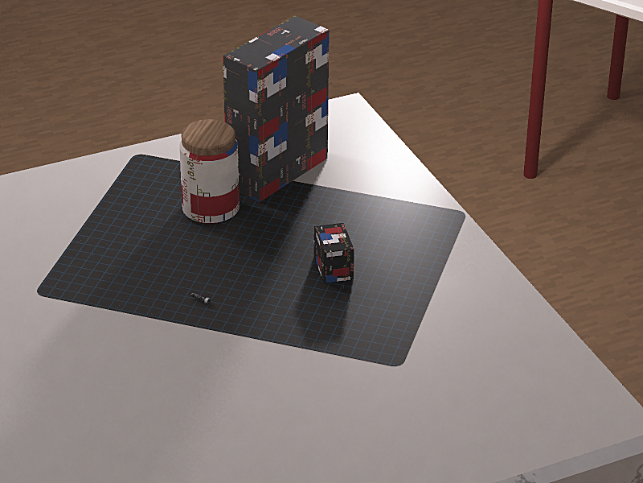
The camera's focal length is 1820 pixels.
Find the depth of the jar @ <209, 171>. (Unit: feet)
8.1
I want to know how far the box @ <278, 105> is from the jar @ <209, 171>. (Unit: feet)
0.5
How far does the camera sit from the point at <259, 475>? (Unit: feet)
6.9
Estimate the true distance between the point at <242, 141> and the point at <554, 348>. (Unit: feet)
1.8
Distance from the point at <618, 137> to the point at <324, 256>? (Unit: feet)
5.4
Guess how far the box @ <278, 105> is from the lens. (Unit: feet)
8.2
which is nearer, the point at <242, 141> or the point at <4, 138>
point at <242, 141>
